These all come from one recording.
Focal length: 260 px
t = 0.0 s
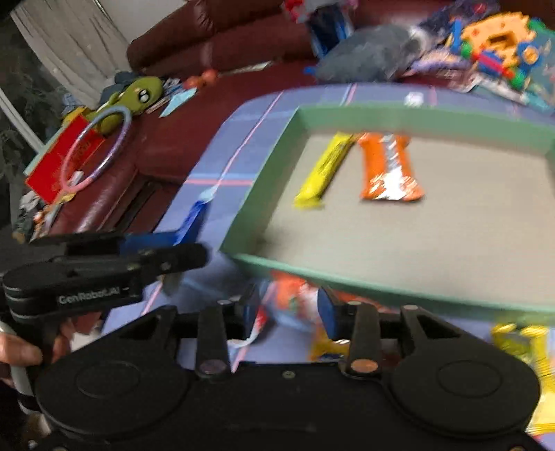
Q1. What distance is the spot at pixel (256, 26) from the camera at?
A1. 33.6 inches

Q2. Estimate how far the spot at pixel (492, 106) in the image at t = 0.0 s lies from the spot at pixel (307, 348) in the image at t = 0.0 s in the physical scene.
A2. 19.4 inches

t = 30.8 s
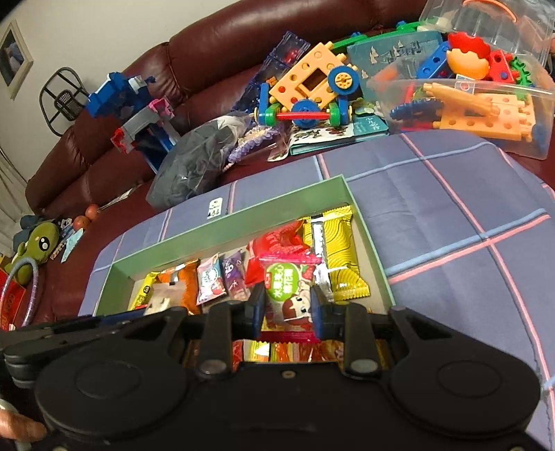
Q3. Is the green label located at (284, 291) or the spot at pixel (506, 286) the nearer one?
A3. the green label located at (284, 291)

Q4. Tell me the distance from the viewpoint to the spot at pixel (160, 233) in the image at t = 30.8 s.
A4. 18.3 inches

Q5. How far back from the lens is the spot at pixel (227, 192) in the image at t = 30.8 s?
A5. 18.1 inches

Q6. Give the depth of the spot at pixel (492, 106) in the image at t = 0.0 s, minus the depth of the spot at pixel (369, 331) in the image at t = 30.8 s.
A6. 9.6 inches

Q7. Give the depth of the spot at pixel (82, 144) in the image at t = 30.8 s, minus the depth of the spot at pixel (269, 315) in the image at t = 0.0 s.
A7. 27.9 inches

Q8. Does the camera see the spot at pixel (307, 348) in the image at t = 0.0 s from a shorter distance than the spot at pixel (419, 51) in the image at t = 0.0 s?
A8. yes

